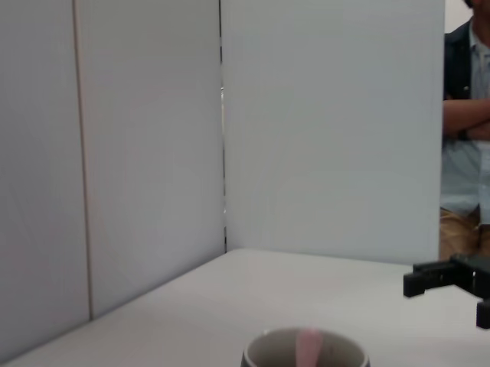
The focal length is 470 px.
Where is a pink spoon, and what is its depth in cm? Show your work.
Location: (308, 340)
Endpoints: (295, 348), (321, 348)
Span in the image = 321 - 295 = 26 px
Real span ≈ 1.8 cm
Distance from the camera = focal length × real span / span in the image = 470 × 1.8 / 26 = 32.5 cm
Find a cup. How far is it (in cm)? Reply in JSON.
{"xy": [272, 349], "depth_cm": 34.4}
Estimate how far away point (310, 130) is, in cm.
86.5
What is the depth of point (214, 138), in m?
0.888
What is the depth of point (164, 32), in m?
0.731
